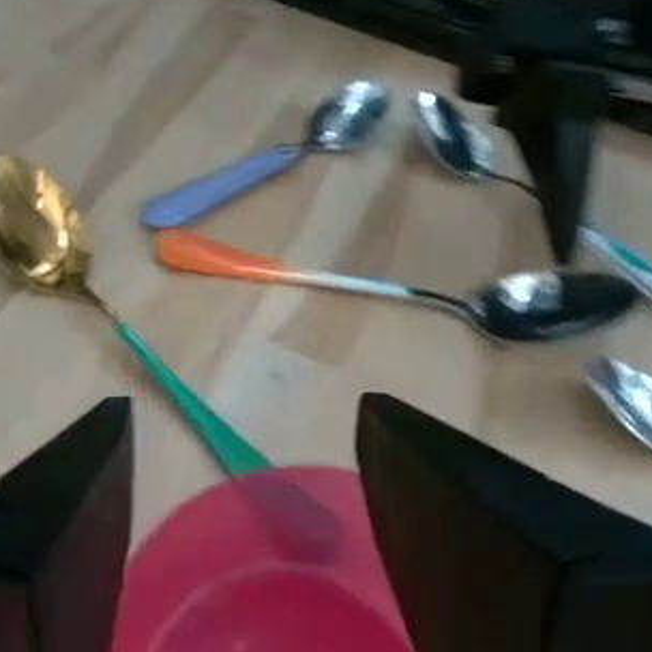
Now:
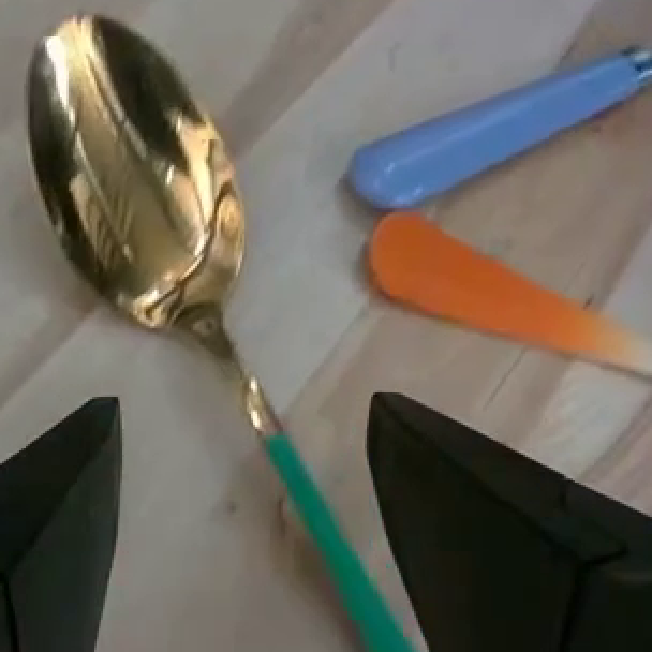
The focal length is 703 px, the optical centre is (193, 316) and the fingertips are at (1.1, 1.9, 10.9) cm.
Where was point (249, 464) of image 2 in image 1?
[113, 345]
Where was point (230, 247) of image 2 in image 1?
[83, 243]
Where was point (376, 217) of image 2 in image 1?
[159, 232]
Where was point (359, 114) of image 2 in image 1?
[146, 189]
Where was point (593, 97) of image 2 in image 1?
[265, 167]
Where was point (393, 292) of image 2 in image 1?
[173, 263]
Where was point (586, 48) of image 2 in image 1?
[262, 147]
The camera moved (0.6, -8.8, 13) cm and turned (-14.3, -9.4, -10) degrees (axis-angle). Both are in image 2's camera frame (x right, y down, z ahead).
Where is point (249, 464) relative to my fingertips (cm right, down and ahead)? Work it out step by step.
Match in image 1: (113, 345)
Lens distortion: small
Without the rotation = (113, 345) rotated by (14.3, 9.4, 10) degrees = (240, 164)
Parallax in y = 164 - 464 = -300 px
Pixels from centre = 164 - 316 = -152 px
Depth = (focal length × move down - pixels from centre × move ahead) / parallax = (703 × (-8.8) - (-152) × 13) / (-300) = (-6186.4 - (-1976)) / (-300) = -4210.4 / (-300) = 14.0 cm
Right of the camera = (x - centre x) × depth / focal length = (249 - 193) × 14.0 / 703 = 1.1 cm
Down from the camera = (y - centre y) × depth / focal length = (464 - 316) × 14.0 / 703 = 2.9 cm
From the fingertips = (right, down, depth) - fingertips = (1.1, 2.9, 14.0) - (1.1, 1.9, 10.9) = (0.0, 1.0, 3.1) cm
Between the fingers? no
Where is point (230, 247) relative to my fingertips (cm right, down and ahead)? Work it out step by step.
Match in image 1: (83, 243)
Lens distortion: small
Without the rotation = (83, 243) rotated by (14.3, 9.4, 10) degrees = (227, 50)
Parallax in y = 50 - 247 = -197 px
Pixels from centre = 50 - 316 = -266 px
Depth = (focal length × move down - pixels from centre × move ahead) / parallax = (703 × (-8.8) - (-266) × 13) / (-197) = (-6186.4 - (-3458)) / (-197) = -2728.4 / (-197) = 13.8 cm
Right of the camera = (x - centre x) × depth / focal length = (230 - 193) × 13.8 / 703 = 0.7 cm
Down from the camera = (y - centre y) × depth / focal length = (247 - 316) × 13.8 / 703 = -1.4 cm
From the fingertips = (right, down, depth) - fingertips = (0.7, -1.4, 13.8) - (1.1, 1.9, 10.9) = (-0.4, -3.3, 2.9) cm
Between the fingers? no
